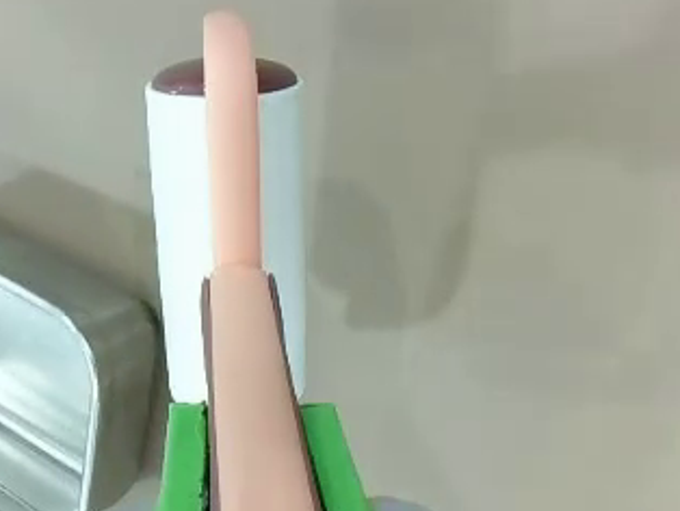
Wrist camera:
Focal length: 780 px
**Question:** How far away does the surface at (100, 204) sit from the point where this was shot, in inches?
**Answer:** 13.4 inches

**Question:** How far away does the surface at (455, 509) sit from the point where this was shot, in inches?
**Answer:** 11.9 inches

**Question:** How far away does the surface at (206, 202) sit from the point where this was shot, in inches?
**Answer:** 7.3 inches

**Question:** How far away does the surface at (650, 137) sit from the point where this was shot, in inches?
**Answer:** 9.6 inches

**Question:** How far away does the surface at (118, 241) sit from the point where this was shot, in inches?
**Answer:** 13.4 inches

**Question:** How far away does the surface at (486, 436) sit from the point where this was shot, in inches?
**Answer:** 11.4 inches

